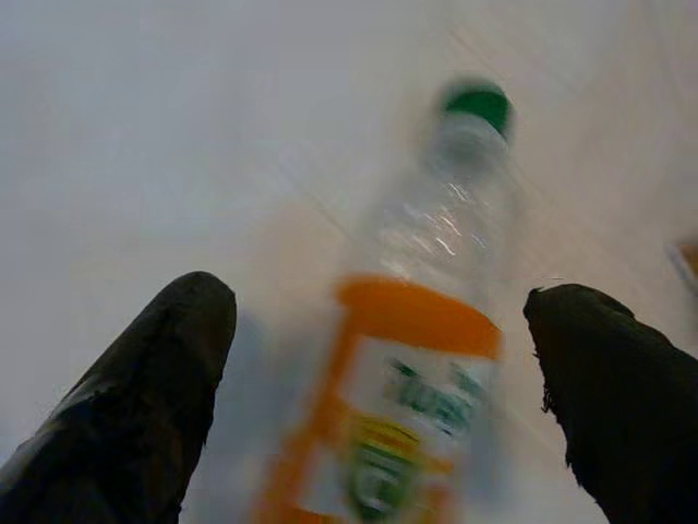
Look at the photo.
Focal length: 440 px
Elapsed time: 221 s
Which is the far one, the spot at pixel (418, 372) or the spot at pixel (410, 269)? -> The spot at pixel (410, 269).
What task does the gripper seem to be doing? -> Reaching to grasp a bottle
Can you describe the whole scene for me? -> A clear plastic bottle with a green cap and an orange and white label is on a pale surface, between two dark gripper fingers. The picture is blurry, and part of another object shows at the right edge.
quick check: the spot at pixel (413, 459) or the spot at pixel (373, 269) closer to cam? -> The spot at pixel (413, 459).
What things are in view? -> There is a plastic bottle, two dark gripper fingers, a pale surface and part of an unclear object at the right edge.
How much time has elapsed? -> The elapsed time is 221 seconds.
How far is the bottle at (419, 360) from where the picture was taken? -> 117 millimetres.
